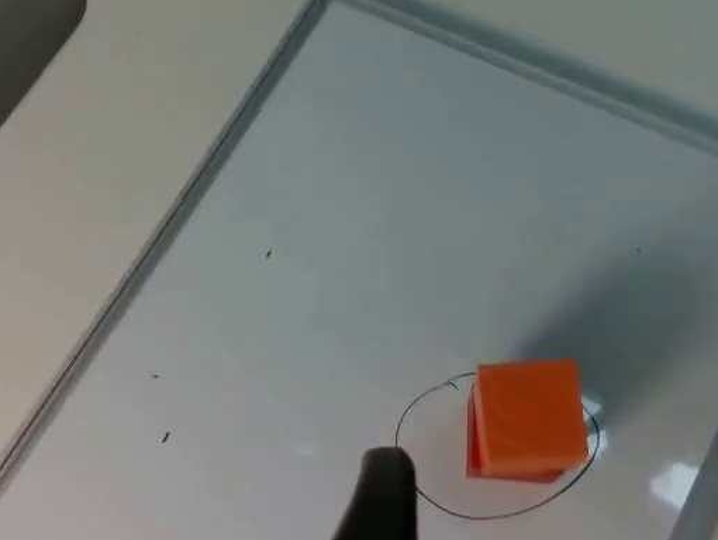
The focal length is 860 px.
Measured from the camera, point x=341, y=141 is 600 mm away.
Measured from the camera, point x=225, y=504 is 521 mm away.
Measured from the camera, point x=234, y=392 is 545 mm away.
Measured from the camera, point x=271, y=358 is 550 mm away.
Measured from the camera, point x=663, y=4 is 614 mm away.
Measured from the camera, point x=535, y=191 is 572 mm away.
